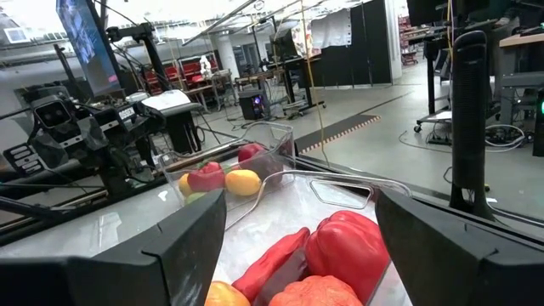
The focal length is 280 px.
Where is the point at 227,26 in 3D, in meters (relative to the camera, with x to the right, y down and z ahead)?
(-0.912, -2.452, 5.256)

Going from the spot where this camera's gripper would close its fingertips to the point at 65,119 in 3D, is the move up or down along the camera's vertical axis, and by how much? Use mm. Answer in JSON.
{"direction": "up", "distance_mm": 85}

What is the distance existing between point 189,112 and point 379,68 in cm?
492.7

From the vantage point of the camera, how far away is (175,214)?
0.270 ft

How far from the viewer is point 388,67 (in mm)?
5093

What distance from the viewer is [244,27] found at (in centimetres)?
523.3

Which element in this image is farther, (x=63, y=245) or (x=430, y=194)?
(x=430, y=194)

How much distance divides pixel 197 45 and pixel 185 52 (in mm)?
263

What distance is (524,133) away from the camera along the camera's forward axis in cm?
228.6

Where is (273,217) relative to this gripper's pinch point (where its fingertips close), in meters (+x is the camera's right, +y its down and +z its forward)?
(-0.014, 0.084, 0.349)

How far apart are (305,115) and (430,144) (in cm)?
233.1

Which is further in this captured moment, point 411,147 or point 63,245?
point 411,147

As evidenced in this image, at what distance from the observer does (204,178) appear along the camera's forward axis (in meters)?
0.496

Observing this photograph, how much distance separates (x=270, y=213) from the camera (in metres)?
0.469

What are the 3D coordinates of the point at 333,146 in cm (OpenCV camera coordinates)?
(64.3, -9.5, 304.5)

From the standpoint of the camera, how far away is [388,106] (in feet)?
13.344

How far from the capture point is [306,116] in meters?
4.557

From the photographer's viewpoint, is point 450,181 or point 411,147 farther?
point 411,147

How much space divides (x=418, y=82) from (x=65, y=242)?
220.15 inches

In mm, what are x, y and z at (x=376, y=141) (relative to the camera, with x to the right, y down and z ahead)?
(1065, -145, 2914)

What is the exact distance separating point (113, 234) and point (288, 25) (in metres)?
4.568

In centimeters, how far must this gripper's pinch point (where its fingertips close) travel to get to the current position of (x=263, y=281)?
19.0

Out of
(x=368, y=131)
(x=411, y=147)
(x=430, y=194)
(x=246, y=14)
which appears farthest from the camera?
(x=246, y=14)

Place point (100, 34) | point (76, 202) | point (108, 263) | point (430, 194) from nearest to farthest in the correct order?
1. point (108, 263)
2. point (76, 202)
3. point (100, 34)
4. point (430, 194)

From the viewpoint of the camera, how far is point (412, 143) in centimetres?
268.6

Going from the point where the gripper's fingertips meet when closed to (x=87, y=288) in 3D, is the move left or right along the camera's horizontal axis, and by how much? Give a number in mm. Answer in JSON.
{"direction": "left", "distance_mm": 38}

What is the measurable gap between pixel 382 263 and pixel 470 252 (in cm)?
19.5
